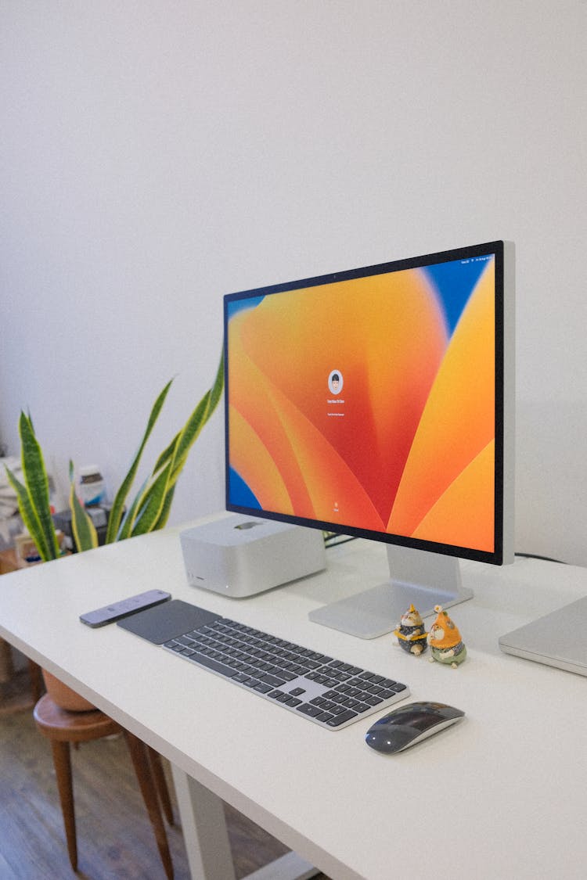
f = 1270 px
**Q: distance between the plant pot at <65, 695> and the yellow ceramic figurine at <445, 640>? I need it in meters.**
Approx. 0.83 metres.

**farther from camera: the computer monitor at <379, 417> or the plant pot at <65, 695>?**
The plant pot.

**Need depth of the wireless keyboard at <288, 673> from the camera. I need it in meters.**
Approx. 1.53 metres.

**distance camera the wireless mouse at <410, 725>
I need it in meters.**
Approx. 1.36 metres.

